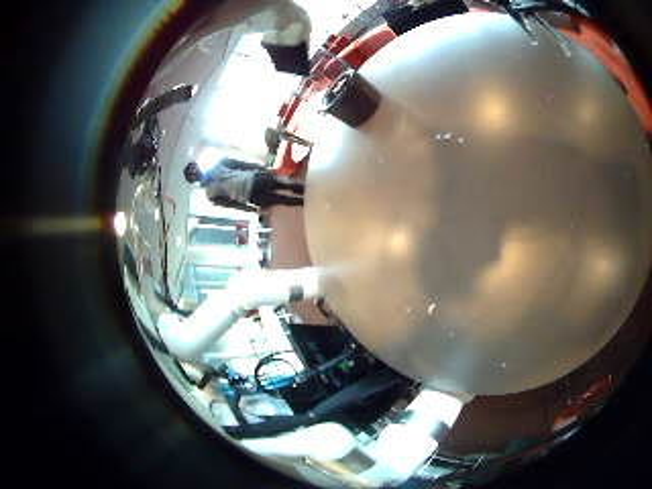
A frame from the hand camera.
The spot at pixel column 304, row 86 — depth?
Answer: 1.695 m
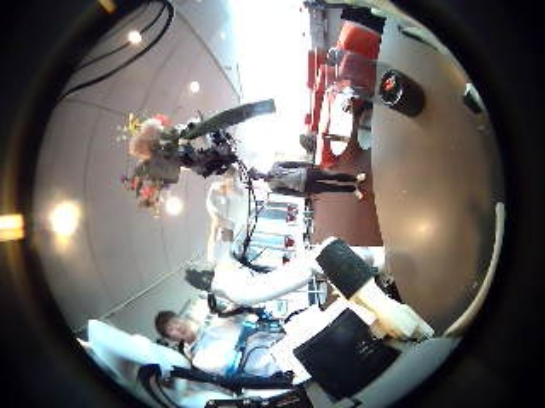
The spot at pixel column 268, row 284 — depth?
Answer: 0.355 m
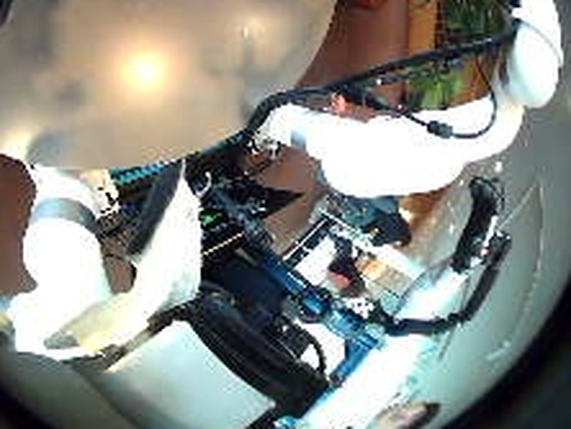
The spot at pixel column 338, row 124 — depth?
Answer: 0.334 m
